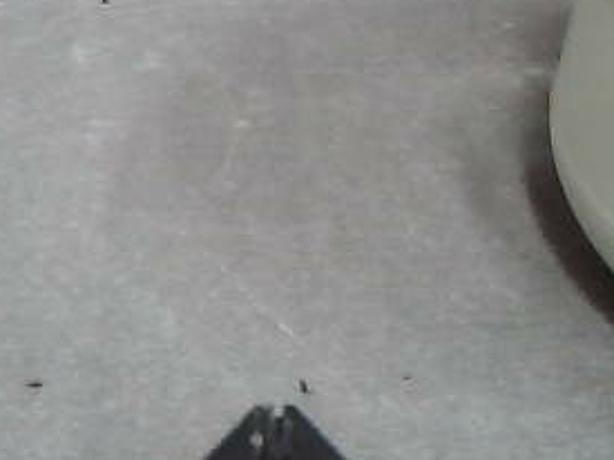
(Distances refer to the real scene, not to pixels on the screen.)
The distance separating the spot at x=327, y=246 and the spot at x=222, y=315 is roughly five centimetres.
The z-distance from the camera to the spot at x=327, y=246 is thirty-two centimetres.
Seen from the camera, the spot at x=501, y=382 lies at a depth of twenty-eight centimetres.
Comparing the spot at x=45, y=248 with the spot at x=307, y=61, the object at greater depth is the spot at x=307, y=61.
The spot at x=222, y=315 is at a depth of twenty-nine centimetres.
